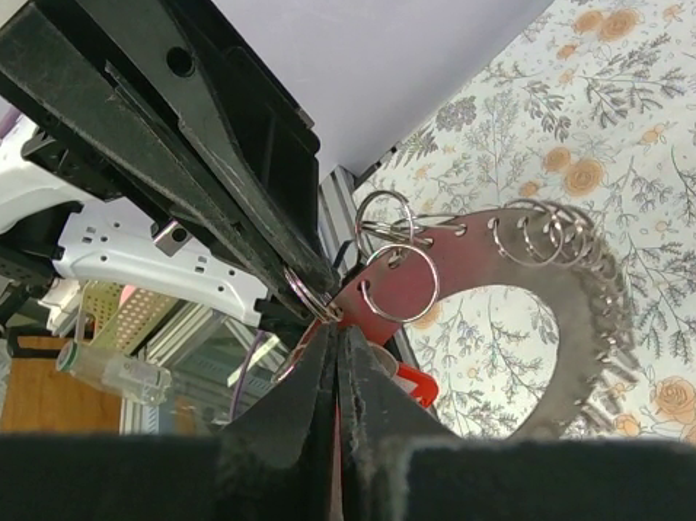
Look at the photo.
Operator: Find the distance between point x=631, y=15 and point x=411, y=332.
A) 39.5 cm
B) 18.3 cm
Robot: A)
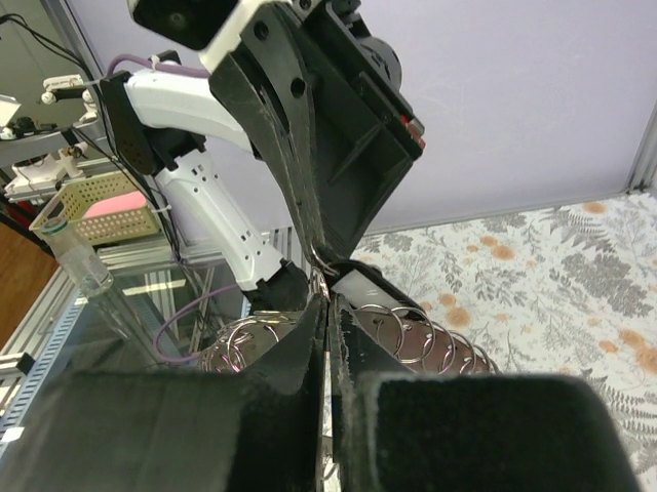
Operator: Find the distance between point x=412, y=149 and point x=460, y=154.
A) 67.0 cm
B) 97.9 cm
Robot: A)
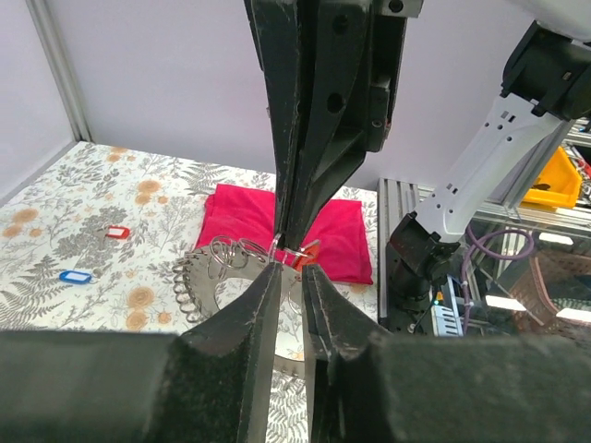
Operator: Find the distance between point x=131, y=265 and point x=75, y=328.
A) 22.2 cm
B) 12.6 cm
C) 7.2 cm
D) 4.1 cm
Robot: B)
